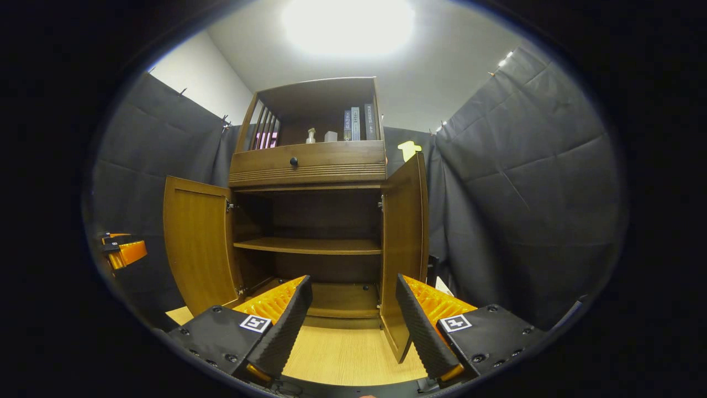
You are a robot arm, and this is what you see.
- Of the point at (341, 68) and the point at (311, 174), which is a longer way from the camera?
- The point at (341, 68)
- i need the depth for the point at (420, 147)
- 1.46 m
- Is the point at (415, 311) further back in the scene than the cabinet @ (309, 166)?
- No
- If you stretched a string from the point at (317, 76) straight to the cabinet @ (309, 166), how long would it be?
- 1.66 m
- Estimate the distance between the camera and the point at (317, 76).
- 1.40 m
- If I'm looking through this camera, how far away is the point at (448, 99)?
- 1.39 m
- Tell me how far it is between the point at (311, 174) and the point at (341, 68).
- 1.64 m
